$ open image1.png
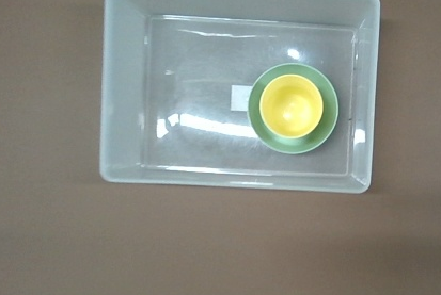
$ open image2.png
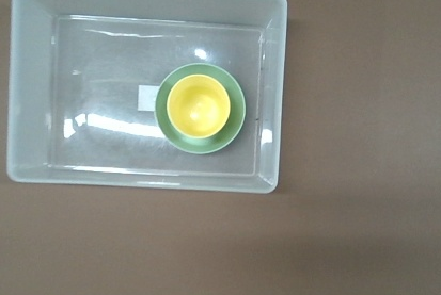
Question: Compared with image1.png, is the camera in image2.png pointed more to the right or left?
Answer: right

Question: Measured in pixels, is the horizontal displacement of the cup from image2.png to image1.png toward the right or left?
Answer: right

